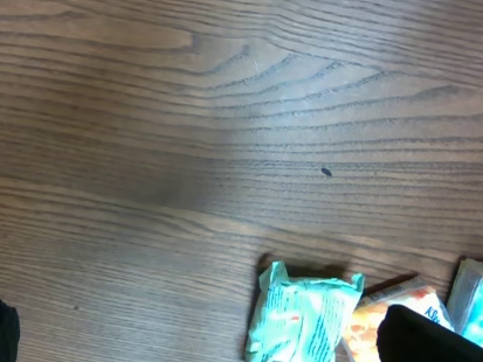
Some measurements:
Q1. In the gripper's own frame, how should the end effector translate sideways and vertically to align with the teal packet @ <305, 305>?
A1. Right 7.9 cm and down 12.1 cm.

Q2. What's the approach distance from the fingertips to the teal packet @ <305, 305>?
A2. 13.4 cm.

